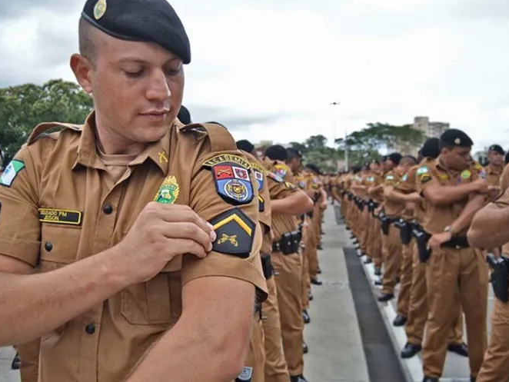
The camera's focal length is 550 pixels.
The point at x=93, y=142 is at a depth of 1.53 m.
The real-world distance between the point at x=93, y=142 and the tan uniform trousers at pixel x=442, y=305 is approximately 3.52 m.
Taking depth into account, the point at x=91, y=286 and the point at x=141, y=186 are 0.32 m apart.
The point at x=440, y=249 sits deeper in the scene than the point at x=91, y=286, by 3.00 m.
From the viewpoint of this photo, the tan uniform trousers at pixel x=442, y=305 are 4.23 m away.
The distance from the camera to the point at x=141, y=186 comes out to 1.48 m.
